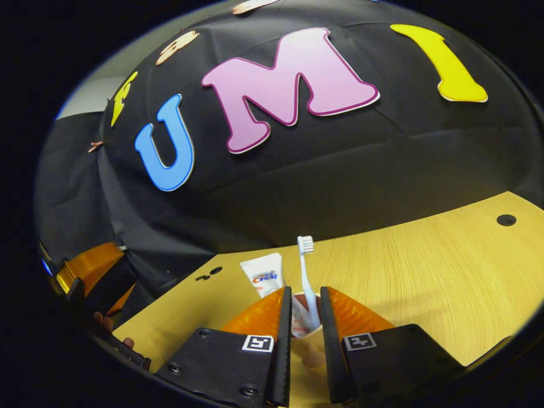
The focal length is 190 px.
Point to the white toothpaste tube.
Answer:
(263, 275)

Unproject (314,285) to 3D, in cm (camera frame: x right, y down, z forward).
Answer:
(7.3, 17.2, 30.1)

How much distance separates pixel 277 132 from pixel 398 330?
0.401m

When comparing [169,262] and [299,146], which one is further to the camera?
[169,262]

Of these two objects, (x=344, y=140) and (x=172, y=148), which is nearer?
(x=344, y=140)

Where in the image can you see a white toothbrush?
(310, 298)

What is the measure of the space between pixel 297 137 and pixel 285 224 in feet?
0.833

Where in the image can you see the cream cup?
(309, 345)

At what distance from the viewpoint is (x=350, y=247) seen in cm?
37.4

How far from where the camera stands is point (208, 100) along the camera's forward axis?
0.385 metres

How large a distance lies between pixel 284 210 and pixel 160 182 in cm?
47.4

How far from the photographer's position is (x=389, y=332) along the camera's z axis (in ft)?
0.170

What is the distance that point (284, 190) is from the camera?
16.97 inches

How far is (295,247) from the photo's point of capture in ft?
1.658

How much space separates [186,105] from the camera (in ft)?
1.353

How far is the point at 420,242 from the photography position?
0.254 metres

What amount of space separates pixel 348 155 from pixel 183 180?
18.83 inches

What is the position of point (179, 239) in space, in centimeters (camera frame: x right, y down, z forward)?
(-41.0, 16.8, 72.0)

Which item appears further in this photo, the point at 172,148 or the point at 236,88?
the point at 172,148

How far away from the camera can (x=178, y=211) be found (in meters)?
0.637
